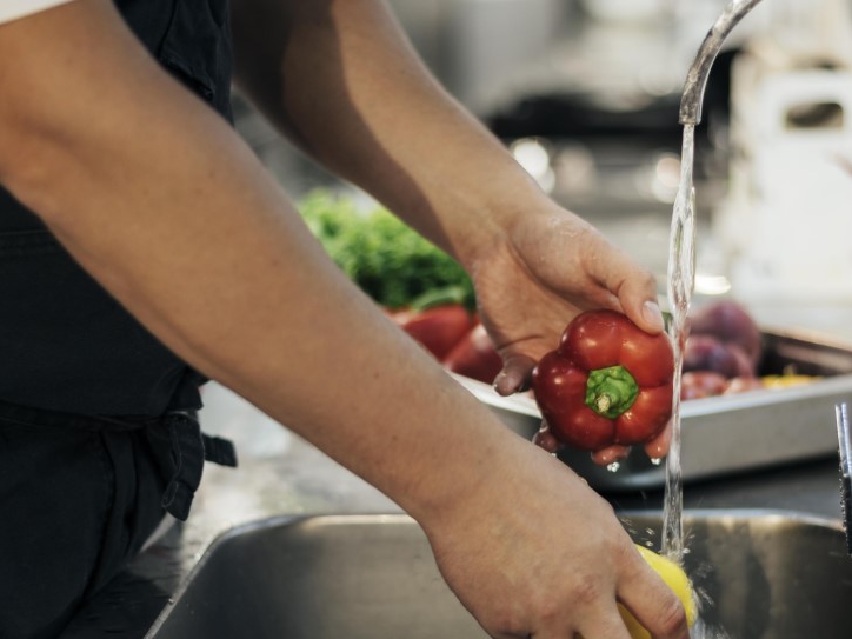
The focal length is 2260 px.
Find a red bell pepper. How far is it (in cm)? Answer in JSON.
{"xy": [606, 383], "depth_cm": 133.1}
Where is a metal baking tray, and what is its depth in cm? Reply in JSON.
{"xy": [744, 413], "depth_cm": 142.8}
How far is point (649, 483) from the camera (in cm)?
140.3
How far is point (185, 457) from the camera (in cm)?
122.7
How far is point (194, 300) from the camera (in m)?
0.981
